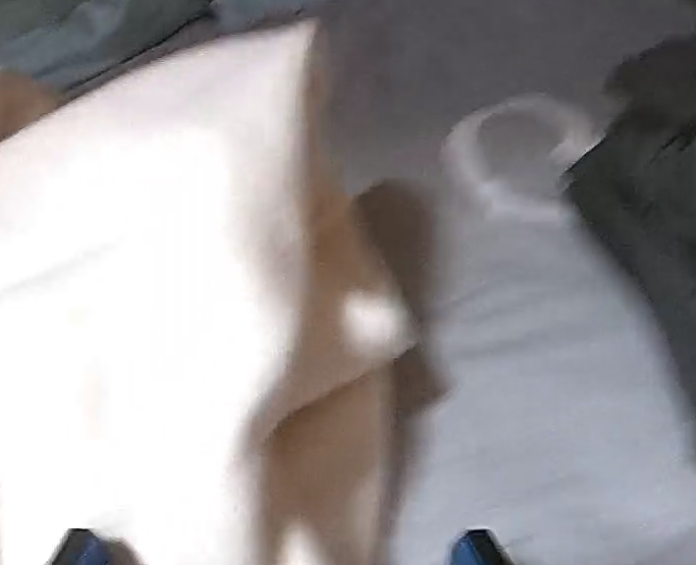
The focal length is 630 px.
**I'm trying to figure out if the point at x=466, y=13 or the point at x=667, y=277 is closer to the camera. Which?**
point at x=667, y=277

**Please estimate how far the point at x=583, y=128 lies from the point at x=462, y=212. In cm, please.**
9.3

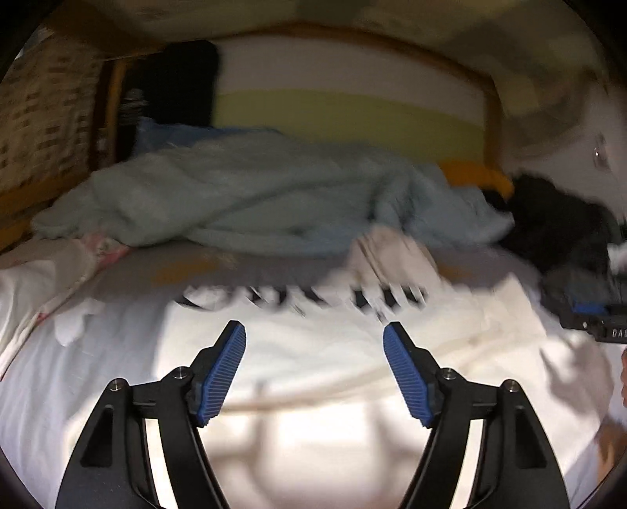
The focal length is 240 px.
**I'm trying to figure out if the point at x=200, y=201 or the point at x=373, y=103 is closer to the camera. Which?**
point at x=200, y=201

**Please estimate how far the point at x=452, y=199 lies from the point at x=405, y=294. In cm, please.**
52.9

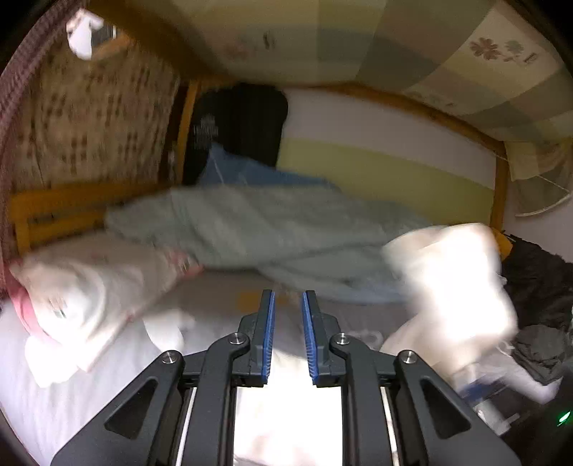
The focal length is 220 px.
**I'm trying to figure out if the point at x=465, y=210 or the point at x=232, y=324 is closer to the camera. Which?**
point at x=232, y=324

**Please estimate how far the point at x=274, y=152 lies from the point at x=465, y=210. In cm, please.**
118.4

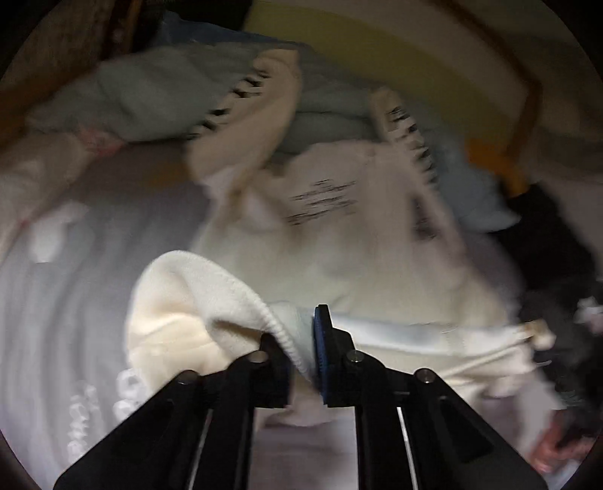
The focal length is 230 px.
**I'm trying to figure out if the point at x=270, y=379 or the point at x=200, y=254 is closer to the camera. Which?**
point at x=270, y=379

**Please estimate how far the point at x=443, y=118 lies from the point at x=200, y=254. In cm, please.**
113.1

